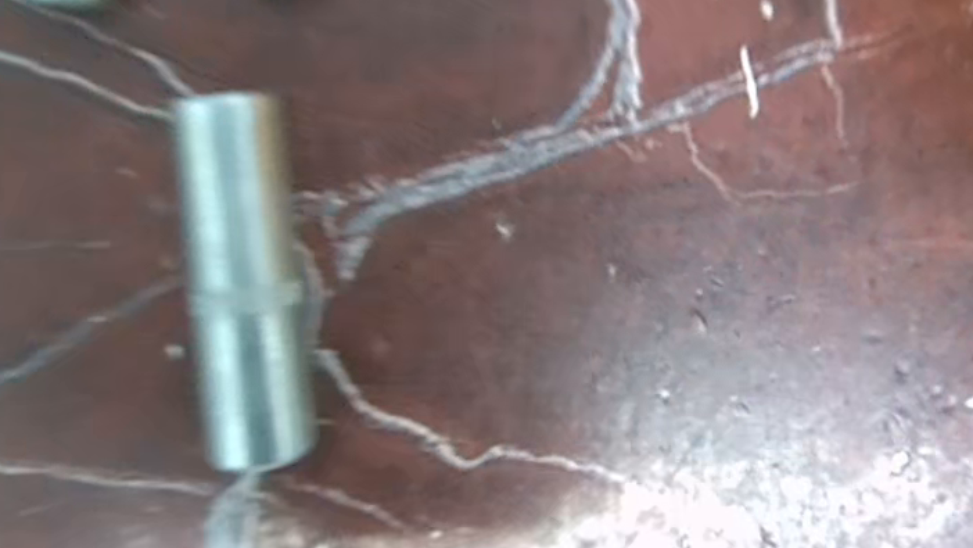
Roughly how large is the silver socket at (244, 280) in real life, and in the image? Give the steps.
Actual size: about 4.8 cm
Edge pixels: (230, 93), (260, 469)
Size in pixels = sqrt((260 - 230)^2 + (469 - 93)^2) = 377 px
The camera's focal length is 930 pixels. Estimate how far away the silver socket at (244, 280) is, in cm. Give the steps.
Distance from the camera = focal length * actual size / size in pixels = 930 * 4.8 / 377 = 11.8 cm
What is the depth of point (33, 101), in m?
0.132
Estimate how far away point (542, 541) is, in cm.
14.4
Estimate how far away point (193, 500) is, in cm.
14.0
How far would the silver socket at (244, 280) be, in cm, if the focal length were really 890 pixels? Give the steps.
Distance from the camera = focal length * actual size / size in pixels = 890 * 4.8 / 377 = 11.3 cm
